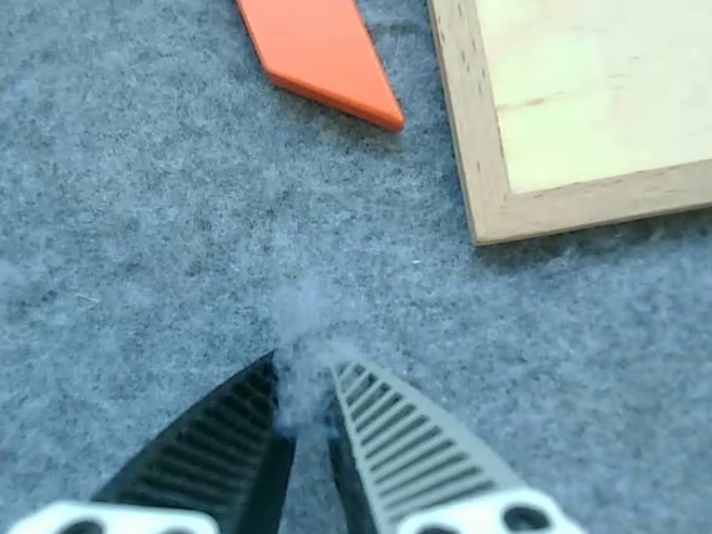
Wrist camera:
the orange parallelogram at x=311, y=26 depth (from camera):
0.127 m
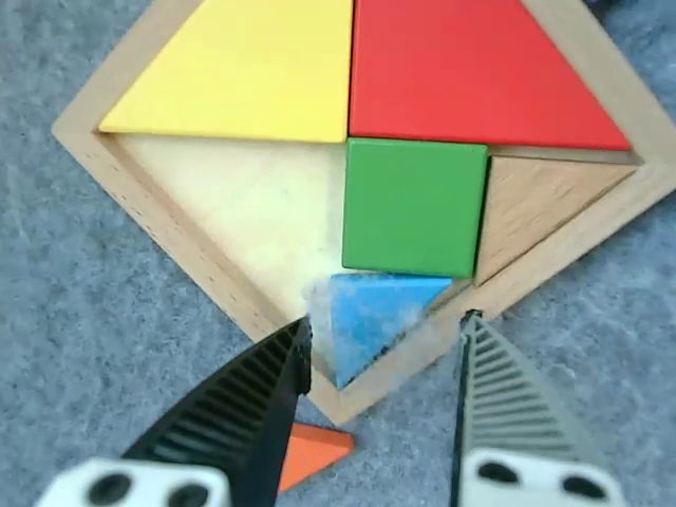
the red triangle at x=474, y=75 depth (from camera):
0.112 m
